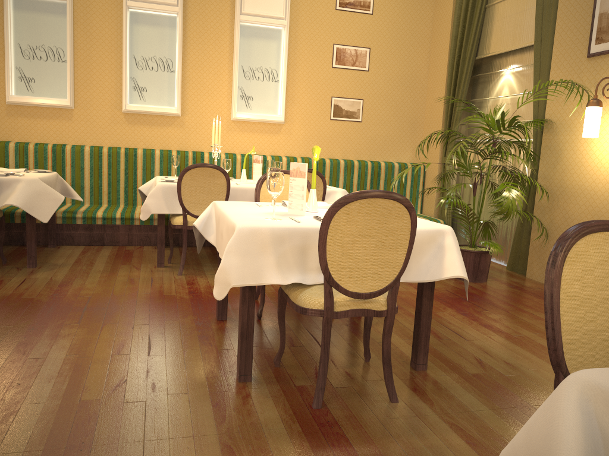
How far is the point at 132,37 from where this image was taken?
240 inches

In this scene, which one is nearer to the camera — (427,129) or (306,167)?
(306,167)

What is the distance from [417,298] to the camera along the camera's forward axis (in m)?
2.72

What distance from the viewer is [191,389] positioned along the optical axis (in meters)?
2.37

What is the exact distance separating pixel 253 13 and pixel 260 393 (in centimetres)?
514

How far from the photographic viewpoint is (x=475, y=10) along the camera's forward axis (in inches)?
241

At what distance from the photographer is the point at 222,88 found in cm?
639

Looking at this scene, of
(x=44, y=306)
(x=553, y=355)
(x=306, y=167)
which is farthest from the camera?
(x=44, y=306)

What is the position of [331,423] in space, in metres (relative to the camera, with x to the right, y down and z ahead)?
(0.11, 0.80, 2.15)

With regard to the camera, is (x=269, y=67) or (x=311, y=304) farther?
(x=269, y=67)

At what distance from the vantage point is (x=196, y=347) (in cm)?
287

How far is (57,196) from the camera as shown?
4.45 meters

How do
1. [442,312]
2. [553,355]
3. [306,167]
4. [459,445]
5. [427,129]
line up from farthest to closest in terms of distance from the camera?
[427,129] → [442,312] → [306,167] → [459,445] → [553,355]

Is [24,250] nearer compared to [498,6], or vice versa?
[24,250]

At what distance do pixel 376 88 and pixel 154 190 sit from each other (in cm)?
359

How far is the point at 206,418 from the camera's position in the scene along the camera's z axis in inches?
83.8

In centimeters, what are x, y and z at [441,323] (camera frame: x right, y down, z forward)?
(92, 64, 353)

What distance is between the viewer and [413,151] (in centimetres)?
718

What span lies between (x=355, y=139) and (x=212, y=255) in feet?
8.75

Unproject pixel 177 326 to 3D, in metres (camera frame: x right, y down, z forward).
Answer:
(-0.77, 0.60, 3.20)

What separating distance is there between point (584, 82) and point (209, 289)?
3580mm

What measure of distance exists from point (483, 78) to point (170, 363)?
17.1 feet

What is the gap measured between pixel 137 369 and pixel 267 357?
2.16 ft
